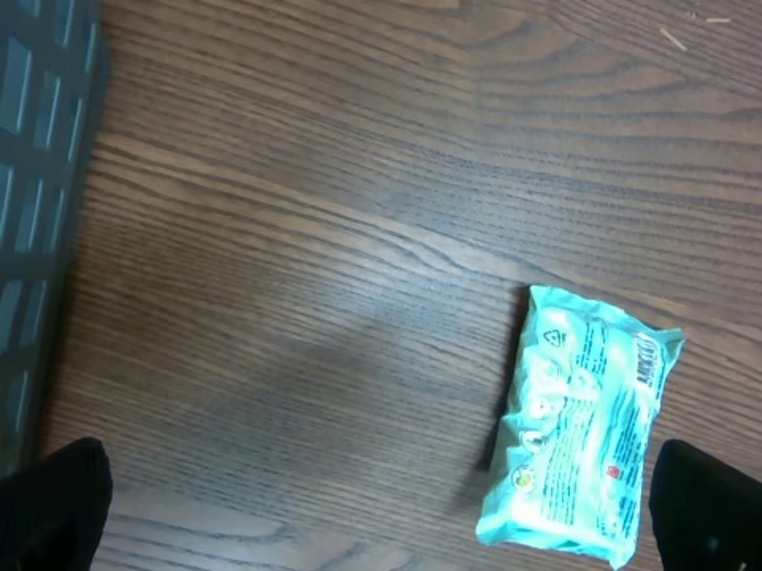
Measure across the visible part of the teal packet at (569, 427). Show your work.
Real span ≈ 6.8 cm
Endpoints: (507, 413), (646, 444)
Span in pixels = √((646 − 507)² + (444 − 413)²) = 142 px
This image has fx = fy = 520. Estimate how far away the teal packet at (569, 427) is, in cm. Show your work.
Depth = focal length × real span / span in pixels = 520 × 6.8 / 142 = 24.9 cm
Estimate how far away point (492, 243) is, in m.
0.271
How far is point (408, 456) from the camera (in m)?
0.268
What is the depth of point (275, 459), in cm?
26.1
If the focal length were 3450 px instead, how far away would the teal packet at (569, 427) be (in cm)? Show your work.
Depth = focal length × real span / span in pixels = 3450 × 6.8 / 142 = 165.2 cm
